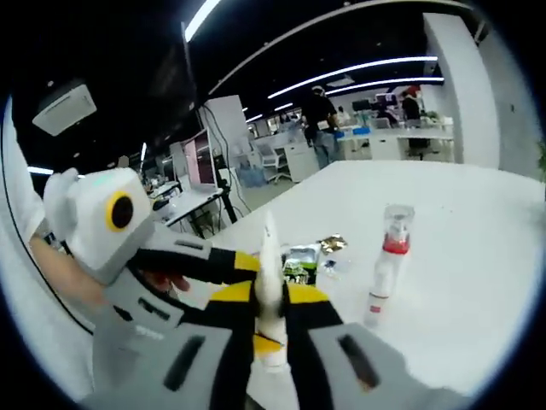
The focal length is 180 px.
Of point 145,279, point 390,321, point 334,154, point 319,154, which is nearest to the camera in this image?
point 145,279

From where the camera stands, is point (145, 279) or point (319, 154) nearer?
point (145, 279)

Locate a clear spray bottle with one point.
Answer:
[384, 265]

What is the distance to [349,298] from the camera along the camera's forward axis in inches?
10.17

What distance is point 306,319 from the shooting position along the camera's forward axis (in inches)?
2.93

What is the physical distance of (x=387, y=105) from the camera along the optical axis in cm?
334.8

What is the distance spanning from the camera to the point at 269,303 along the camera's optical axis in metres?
0.097

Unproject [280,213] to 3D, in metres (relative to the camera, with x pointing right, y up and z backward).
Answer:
(0.031, -0.037, -0.647)

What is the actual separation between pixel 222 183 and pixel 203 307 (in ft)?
1.948

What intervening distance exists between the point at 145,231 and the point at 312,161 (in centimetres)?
286.0

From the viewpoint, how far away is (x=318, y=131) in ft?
7.532

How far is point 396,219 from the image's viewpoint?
0.171 m

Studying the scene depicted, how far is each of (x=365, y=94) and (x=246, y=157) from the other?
160.50 inches

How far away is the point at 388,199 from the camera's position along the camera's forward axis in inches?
19.99

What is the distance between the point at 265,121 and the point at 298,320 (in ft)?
17.704

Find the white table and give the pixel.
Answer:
[452, 231]

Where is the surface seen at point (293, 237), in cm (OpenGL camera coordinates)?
(6.1, -9.4, -48.6)

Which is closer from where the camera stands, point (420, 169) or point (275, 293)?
point (275, 293)

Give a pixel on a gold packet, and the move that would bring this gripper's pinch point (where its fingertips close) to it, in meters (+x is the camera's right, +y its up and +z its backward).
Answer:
(333, 243), offset (0.138, -0.042, -0.283)

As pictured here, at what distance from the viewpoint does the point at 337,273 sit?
12.62 inches
